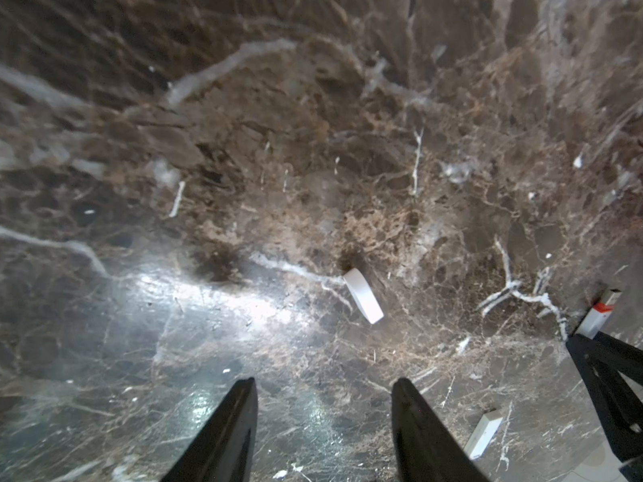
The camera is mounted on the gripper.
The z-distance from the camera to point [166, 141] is 8.3 centimetres.
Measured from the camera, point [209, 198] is 9.4 centimetres away.
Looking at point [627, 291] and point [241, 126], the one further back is point [627, 291].
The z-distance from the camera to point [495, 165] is 12.9 centimetres.
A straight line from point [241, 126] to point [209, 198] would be 2.5 centimetres long.
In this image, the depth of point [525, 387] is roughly 25.2 centimetres.
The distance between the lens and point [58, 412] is 10.9 centimetres.
